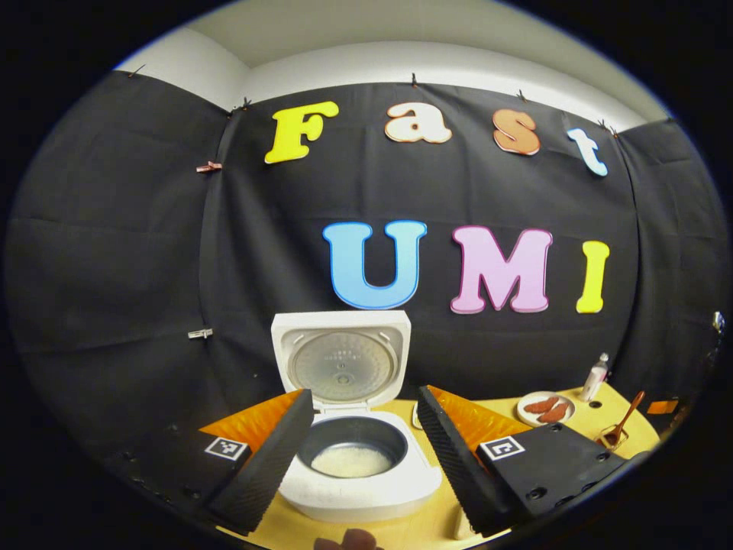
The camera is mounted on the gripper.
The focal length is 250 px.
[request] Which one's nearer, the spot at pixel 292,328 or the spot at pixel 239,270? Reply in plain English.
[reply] Of the spot at pixel 292,328 and the spot at pixel 239,270, the camera is closer to the spot at pixel 292,328.
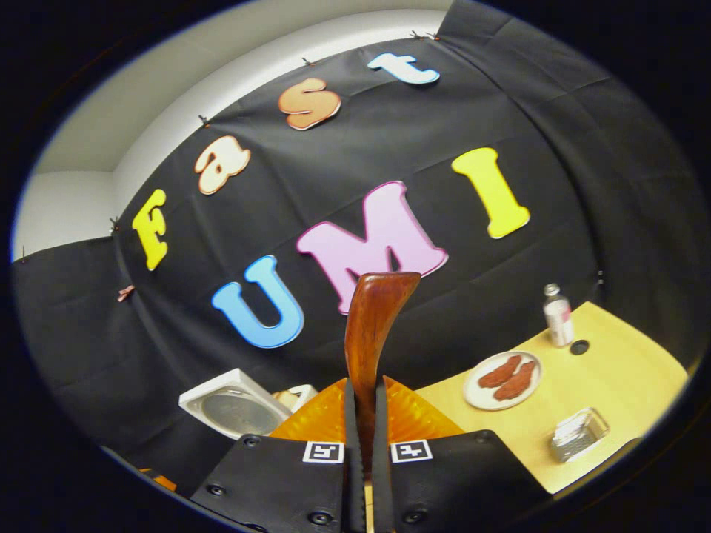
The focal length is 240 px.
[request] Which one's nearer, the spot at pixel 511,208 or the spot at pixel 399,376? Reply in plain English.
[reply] Of the spot at pixel 511,208 and the spot at pixel 399,376, the camera is closer to the spot at pixel 511,208.
